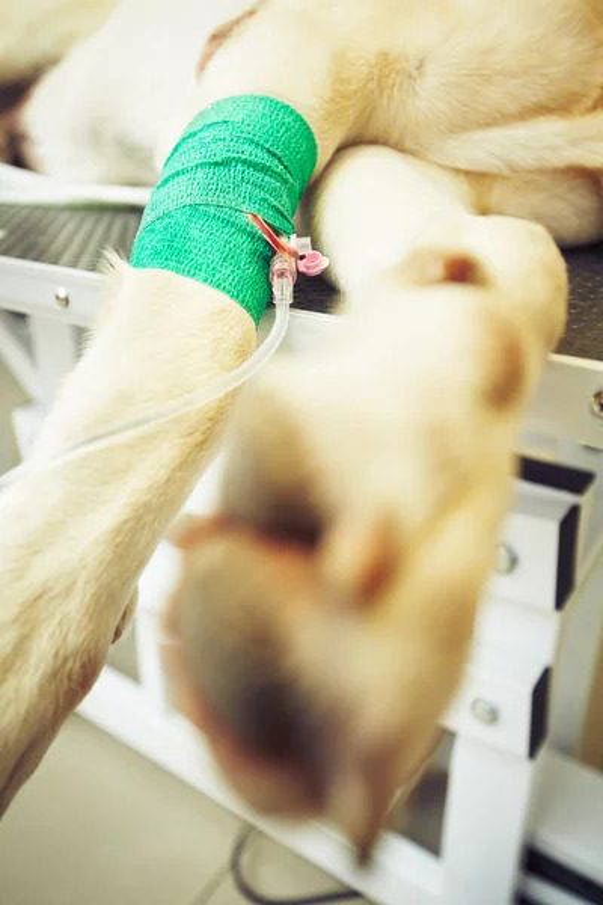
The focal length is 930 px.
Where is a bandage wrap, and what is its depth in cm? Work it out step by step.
Location: (223, 195)
Edges: (190, 276), (275, 101)
Apparent size = √((275 − 190)² + (276 − 101)²) = 195 px
Physical size ≈ 8.0 cm
Distance = focal length × physical size / apparent size = 930 × 8.0 / 195 = 38.2 cm
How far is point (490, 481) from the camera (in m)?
0.30
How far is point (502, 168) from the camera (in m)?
0.48
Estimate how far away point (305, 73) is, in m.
0.45
